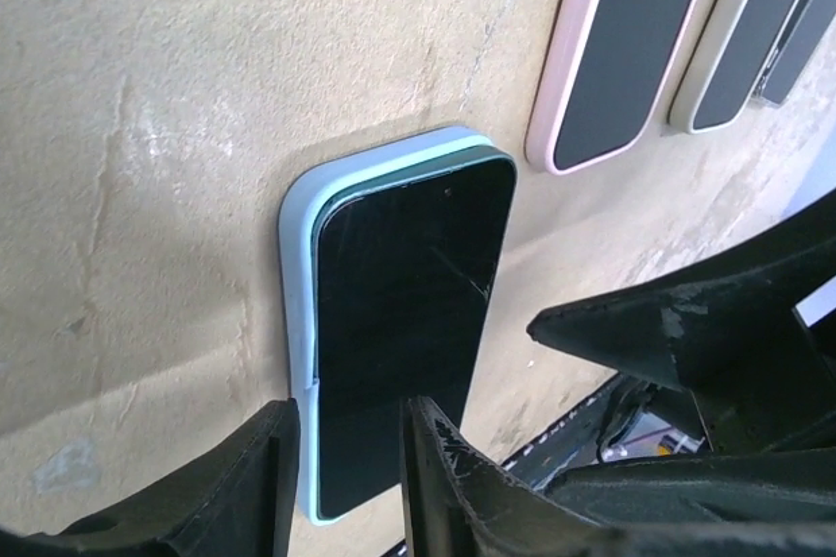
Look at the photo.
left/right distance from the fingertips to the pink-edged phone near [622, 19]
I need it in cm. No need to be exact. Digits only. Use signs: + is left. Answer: -9
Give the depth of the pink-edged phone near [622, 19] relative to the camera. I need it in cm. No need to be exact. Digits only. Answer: 19
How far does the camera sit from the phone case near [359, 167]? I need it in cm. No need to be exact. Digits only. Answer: 15
